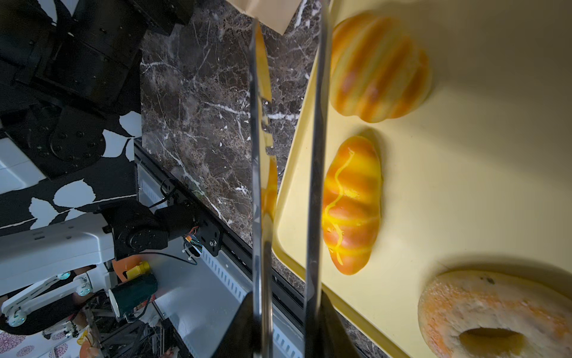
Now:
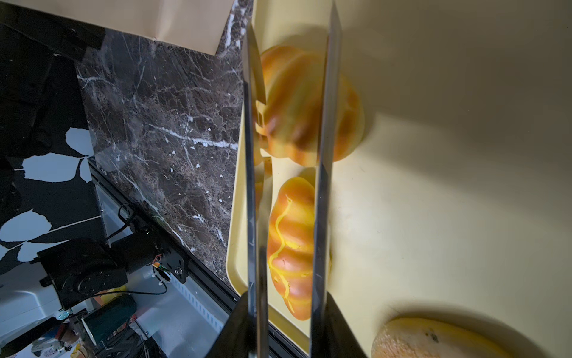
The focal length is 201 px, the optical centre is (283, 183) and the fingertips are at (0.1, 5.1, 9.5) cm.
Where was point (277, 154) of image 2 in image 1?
[346, 111]
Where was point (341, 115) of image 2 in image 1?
[413, 70]
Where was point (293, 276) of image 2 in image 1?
[348, 224]
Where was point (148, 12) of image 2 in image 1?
out of view
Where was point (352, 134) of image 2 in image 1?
[421, 88]
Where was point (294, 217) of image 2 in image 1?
[355, 168]
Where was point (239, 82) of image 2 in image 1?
[303, 58]
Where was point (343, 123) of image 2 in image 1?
[415, 78]
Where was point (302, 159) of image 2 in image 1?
[371, 114]
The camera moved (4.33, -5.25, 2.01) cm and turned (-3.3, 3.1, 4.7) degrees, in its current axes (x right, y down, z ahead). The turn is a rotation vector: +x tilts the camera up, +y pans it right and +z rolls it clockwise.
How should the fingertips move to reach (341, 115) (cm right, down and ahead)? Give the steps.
Same point in image 1: (413, 70)
Lens distortion: small
With the camera's turn undone = (413, 70) rotated by (3.3, -3.1, -4.7) degrees = (392, 48)
Parallax in y = 48 - 115 = -67 px
Pixels from centre = 48 - 183 = -135 px
Depth = (focal length * move down - pixels from centre * move ahead) / parallax = (201 * (-5.25) - (-135) * 2.01) / (-67) = (-1055.25 - (-271.35)) / (-67) = -783.9 / (-67) = 11.7 cm
Right of the camera ~ 3.4 cm
Down from the camera ~ -3.8 cm
Offset = (right, down, depth) - fingertips = (3.4, -3.8, 11.7) - (0.1, 5.1, 9.5) = (3.3, -8.9, 2.2) cm
Would closing now pinch that exact spot? no
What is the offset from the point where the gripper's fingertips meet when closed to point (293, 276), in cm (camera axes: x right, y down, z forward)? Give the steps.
Same point in image 1: (348, 224)
Lens distortion: small
With the camera's turn undone = (348, 224) rotated by (3.3, -3.1, -4.7) degrees = (338, 207)
Parallax in y = 207 - 276 = -69 px
Pixels from centre = 207 - 183 = 24 px
Depth = (focal length * move down - pixels from centre * move ahead) / parallax = (201 * (-5.25) - 24 * 2.01) / (-69) = (-1055.25 - 48.24) / (-69) = -1103.49 / (-69) = 16.0 cm
Right of the camera ~ 0.9 cm
Down from the camera ~ 6.9 cm
Offset = (right, down, depth) - fingertips = (0.9, 6.9, 16.0) - (0.1, 5.1, 9.5) = (0.8, 1.8, 6.5) cm
Would closing now pinch that exact spot? no
